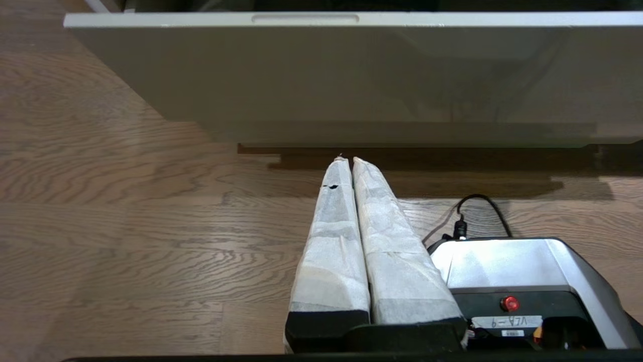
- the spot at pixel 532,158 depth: 94.9cm
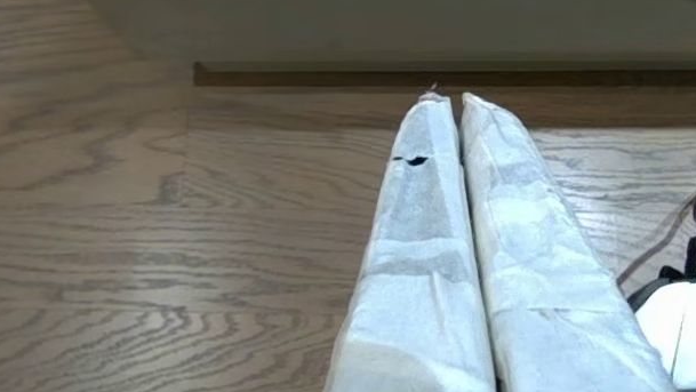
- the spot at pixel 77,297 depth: 93.4cm
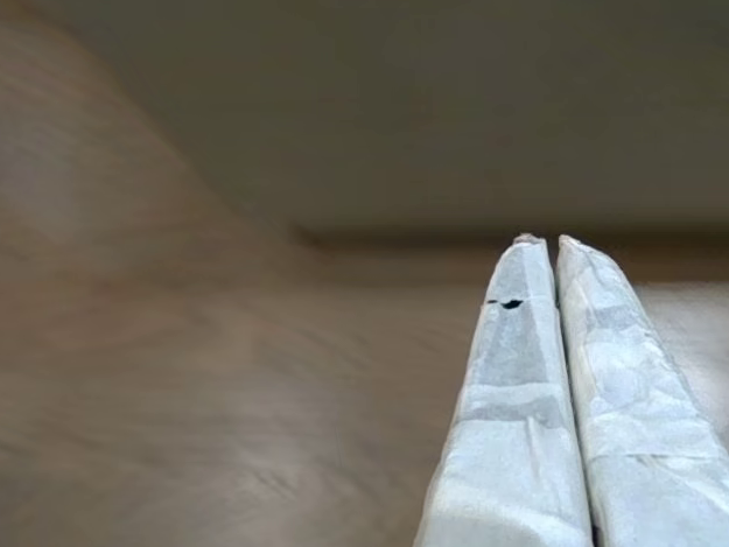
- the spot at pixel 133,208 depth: 107.7cm
